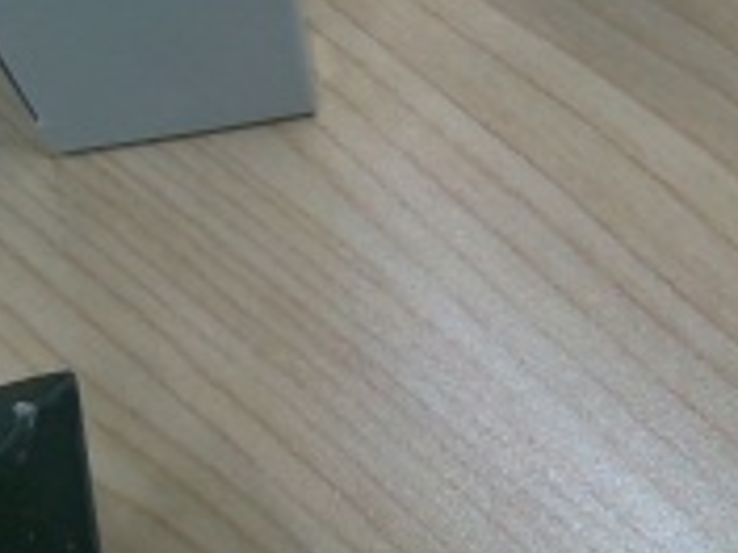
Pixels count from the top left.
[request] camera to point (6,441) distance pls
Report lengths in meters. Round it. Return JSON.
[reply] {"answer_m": 0.07}
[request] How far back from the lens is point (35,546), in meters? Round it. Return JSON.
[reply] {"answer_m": 0.07}
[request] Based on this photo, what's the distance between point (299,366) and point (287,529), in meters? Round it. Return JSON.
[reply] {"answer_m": 0.02}
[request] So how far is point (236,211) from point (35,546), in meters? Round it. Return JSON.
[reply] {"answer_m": 0.06}
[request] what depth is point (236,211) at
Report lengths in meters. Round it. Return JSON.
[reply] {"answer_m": 0.12}
